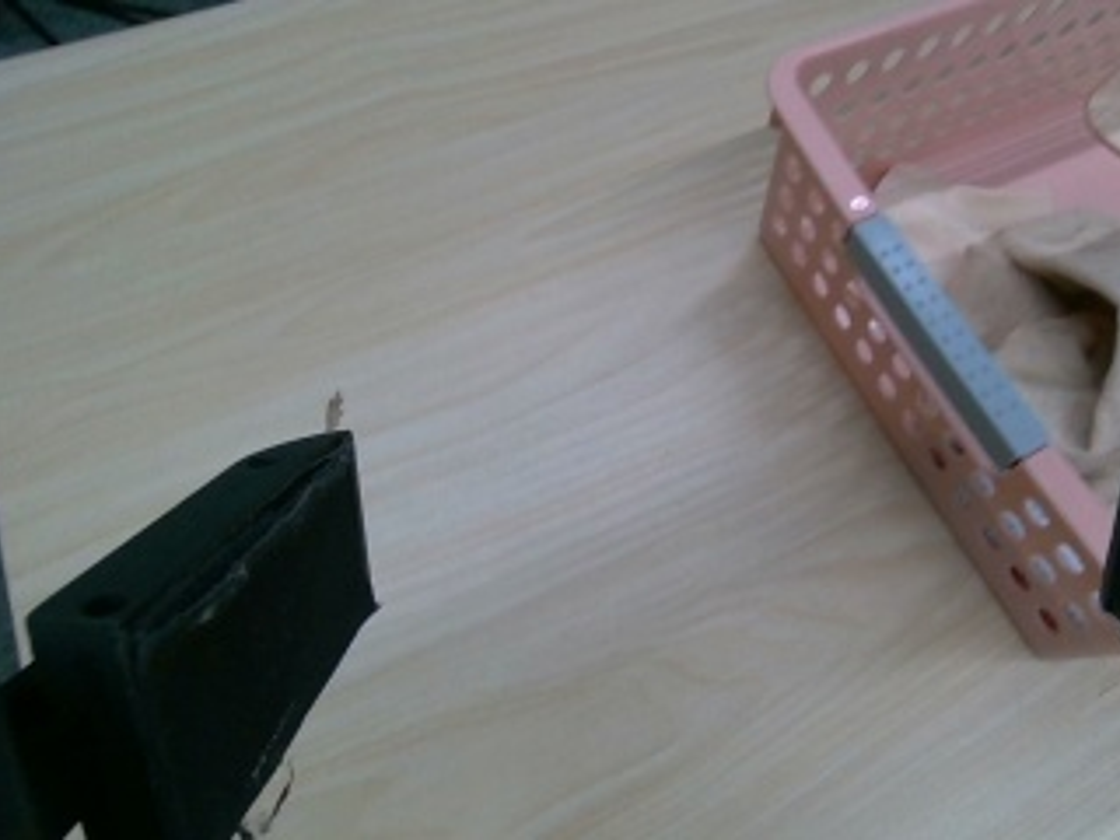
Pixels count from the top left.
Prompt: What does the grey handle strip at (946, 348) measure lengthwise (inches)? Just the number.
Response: 3.1

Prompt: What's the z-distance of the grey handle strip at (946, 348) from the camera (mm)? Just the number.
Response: 202

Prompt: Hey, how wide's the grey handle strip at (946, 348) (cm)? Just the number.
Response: 1.6

